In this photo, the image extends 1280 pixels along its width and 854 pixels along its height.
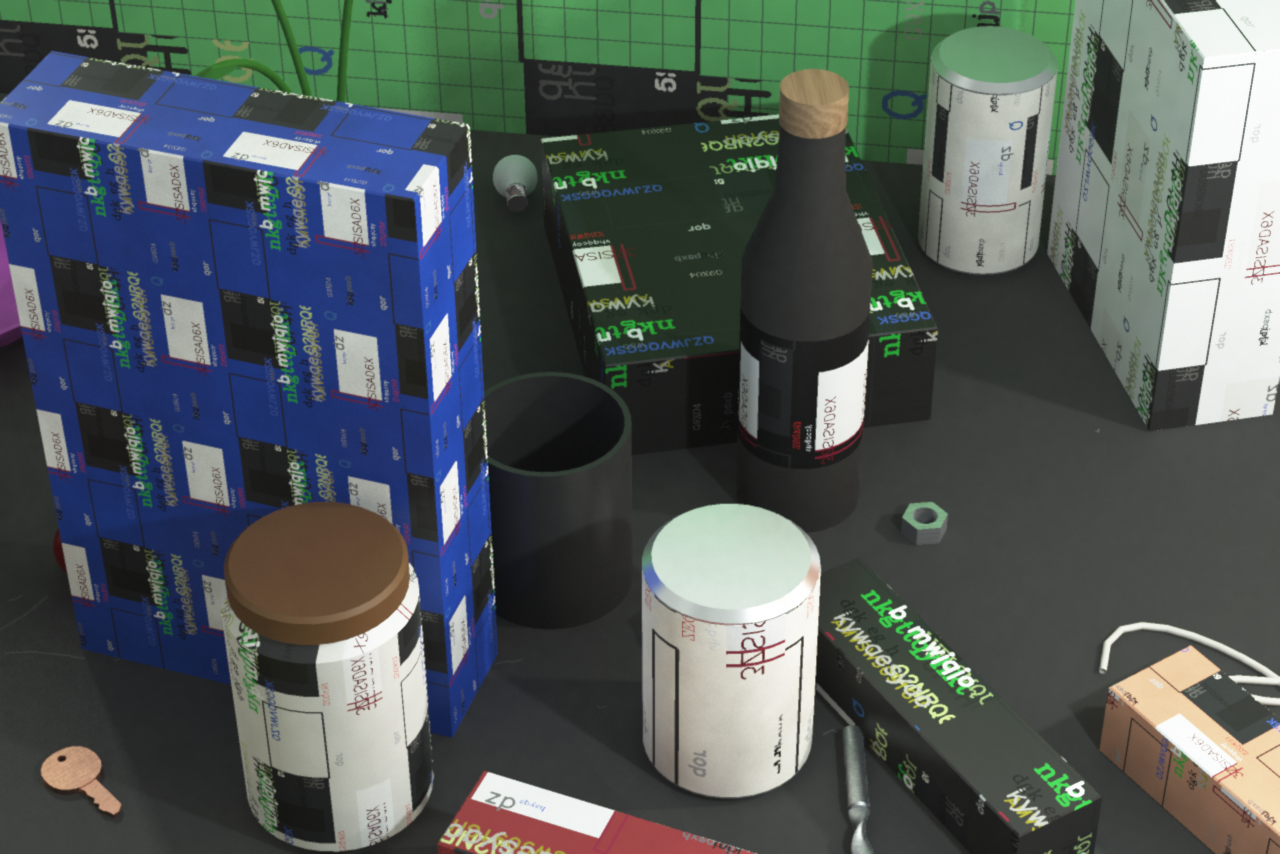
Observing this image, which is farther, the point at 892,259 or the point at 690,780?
the point at 892,259

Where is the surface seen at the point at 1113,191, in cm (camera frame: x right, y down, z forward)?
(23.9, -11.9, 133.1)

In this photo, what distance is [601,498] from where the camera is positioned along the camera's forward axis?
3.863 feet

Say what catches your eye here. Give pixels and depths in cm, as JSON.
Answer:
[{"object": "key", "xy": [79, 777], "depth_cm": 113.9}, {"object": "nut", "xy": [930, 525], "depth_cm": 125.5}]

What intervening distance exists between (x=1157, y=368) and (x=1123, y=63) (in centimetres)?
15.1

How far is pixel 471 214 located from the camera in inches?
41.24

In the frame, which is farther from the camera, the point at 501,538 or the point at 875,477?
the point at 875,477

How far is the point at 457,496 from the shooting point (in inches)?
43.32

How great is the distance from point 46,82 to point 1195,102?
1.694ft

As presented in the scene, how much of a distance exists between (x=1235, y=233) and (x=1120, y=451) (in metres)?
0.127

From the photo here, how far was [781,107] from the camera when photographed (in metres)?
1.147

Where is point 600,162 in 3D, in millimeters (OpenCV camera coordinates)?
(-21, -142, 1416)

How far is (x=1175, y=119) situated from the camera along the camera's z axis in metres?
1.235

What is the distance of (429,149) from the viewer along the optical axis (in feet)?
3.313

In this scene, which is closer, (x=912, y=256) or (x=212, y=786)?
(x=212, y=786)

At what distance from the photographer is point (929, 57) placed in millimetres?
1487

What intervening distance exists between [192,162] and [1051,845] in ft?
1.451

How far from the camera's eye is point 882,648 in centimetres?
114.9
